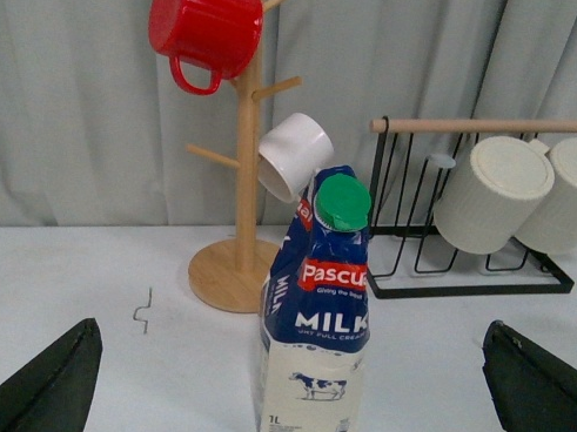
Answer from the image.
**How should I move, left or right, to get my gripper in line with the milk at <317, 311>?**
For the milk at <317, 311>, it's right.

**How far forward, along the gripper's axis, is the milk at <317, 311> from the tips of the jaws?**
13.5 centimetres in the pointing direction.

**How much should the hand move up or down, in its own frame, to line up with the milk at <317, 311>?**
Move 11.2 centimetres down.

